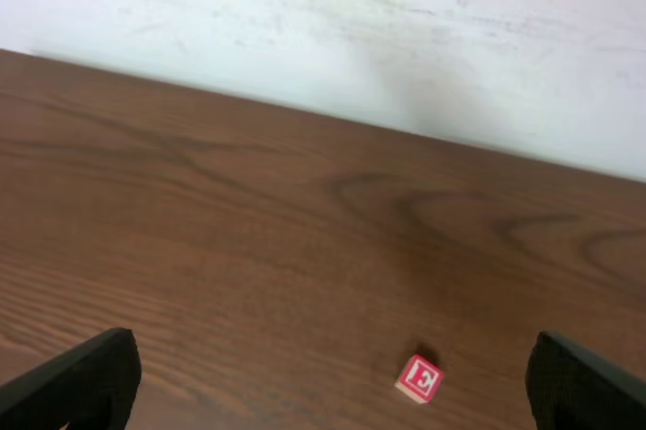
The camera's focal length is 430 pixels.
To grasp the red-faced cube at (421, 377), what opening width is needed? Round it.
~3 cm
